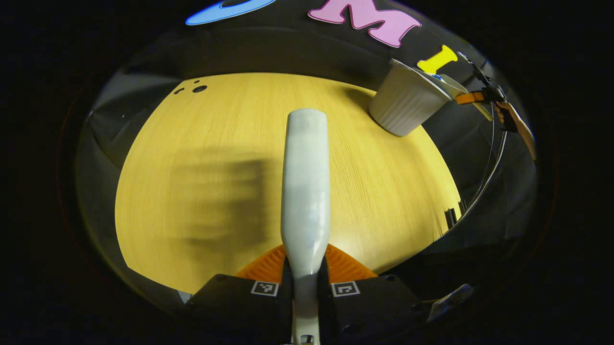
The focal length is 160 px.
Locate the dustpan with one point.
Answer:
(453,86)

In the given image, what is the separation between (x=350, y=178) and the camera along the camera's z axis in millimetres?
307

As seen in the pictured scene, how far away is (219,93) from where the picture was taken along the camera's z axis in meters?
0.35

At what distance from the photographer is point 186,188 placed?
21.2 centimetres

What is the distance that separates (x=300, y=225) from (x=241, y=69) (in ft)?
2.06

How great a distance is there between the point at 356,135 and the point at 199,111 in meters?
0.43

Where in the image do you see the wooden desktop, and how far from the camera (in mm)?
(201,144), 260 mm

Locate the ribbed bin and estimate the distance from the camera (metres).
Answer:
(405, 103), 0.321 metres

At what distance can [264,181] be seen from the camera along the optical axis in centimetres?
25.9

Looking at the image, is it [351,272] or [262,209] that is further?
[262,209]

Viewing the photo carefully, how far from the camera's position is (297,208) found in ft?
0.34

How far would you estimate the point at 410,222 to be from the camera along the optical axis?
0.29 metres

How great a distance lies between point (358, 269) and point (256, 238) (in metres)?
0.17

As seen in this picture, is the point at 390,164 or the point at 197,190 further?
the point at 390,164

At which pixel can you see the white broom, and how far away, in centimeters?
(306, 182), 10.9 centimeters

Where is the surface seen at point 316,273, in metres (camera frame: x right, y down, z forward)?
(0.008, 0.080, 0.089)

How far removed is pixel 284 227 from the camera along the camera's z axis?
103 millimetres

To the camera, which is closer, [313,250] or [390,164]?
[313,250]

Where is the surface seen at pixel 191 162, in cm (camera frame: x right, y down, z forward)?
(-22.3, -2.8, 23.6)

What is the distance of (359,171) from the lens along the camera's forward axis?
32.3 centimetres

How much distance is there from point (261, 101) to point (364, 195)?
1.220 ft
